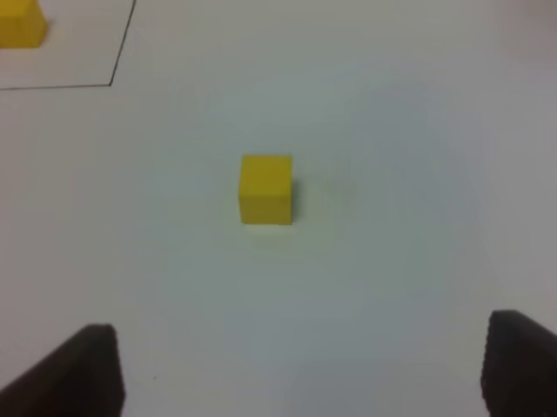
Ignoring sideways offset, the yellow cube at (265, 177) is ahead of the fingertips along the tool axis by 27.4 cm.
